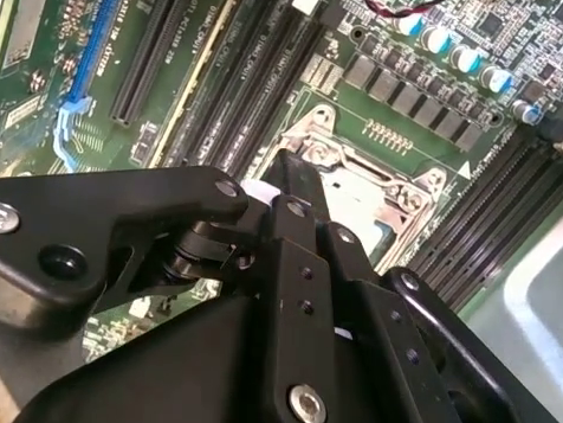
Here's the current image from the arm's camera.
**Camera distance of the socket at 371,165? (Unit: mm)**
189 millimeters

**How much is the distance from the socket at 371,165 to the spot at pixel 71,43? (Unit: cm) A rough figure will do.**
12 centimeters

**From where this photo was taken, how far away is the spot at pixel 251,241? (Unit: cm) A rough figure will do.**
11 centimeters

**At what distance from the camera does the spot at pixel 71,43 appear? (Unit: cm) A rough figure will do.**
14 centimeters

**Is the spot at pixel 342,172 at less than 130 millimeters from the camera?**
no

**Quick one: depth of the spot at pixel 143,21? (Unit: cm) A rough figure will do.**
16 centimeters

